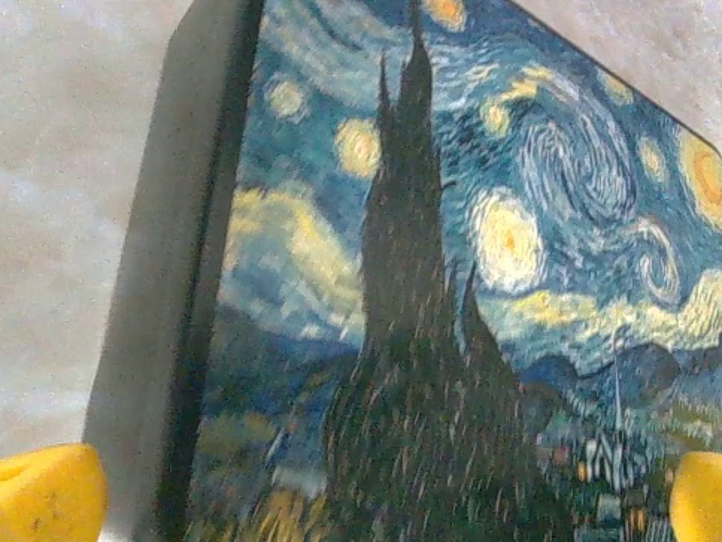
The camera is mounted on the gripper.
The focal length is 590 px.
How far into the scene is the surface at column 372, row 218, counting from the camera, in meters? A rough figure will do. approx. 0.14 meters
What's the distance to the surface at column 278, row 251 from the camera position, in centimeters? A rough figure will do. approx. 13 centimeters
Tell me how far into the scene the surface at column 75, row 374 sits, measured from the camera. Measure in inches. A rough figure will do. approx. 7 inches
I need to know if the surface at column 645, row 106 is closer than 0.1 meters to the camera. no
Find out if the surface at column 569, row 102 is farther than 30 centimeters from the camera no
